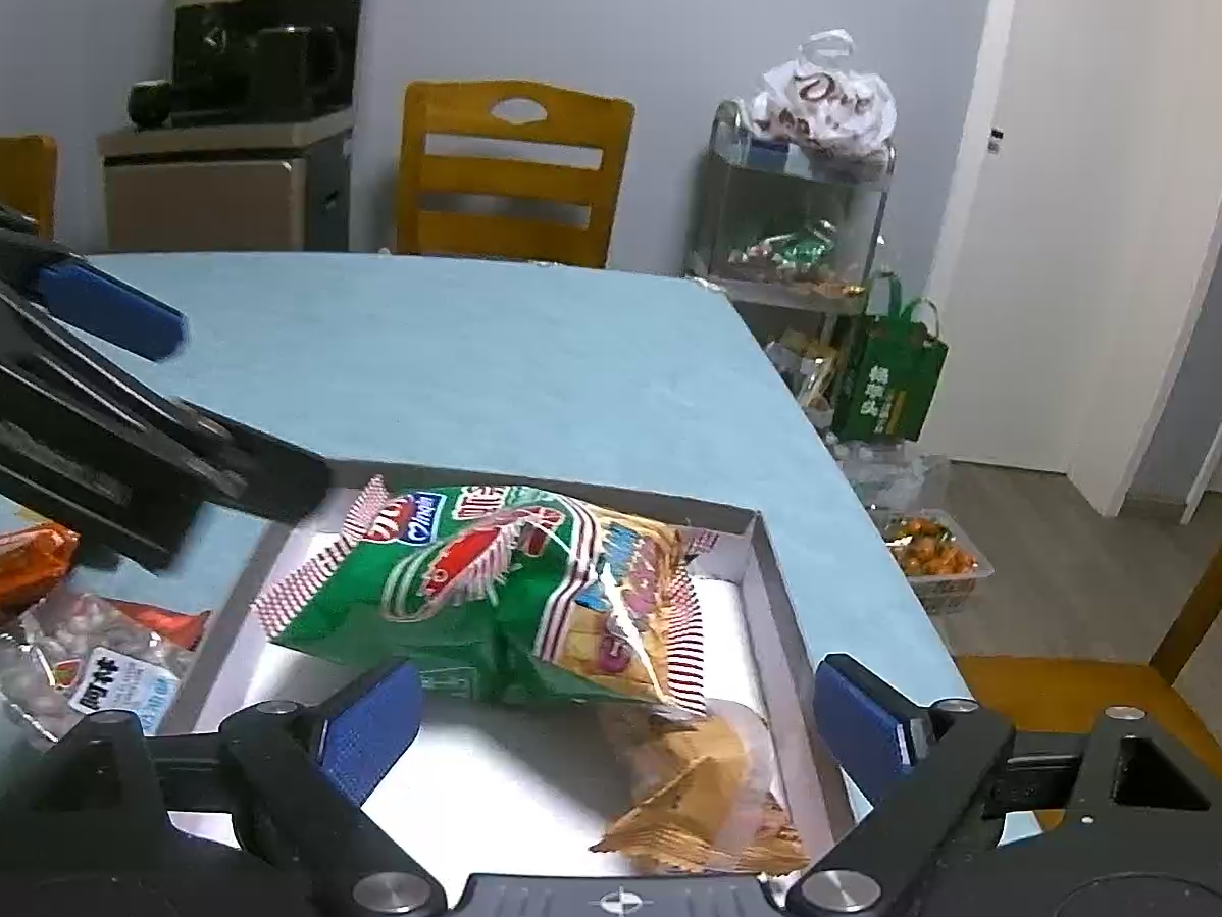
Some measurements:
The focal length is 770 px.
**Question:** open gripper how much for the green chip bag?
**Answer:** 7.6 centimeters

**Question:** i need the depth for the green chip bag
**Answer:** 22.5 centimeters

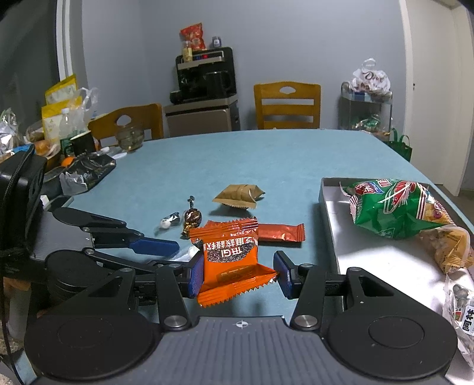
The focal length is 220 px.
**Question:** i need the depth for the green chip bag
**Answer:** 19.9 centimeters

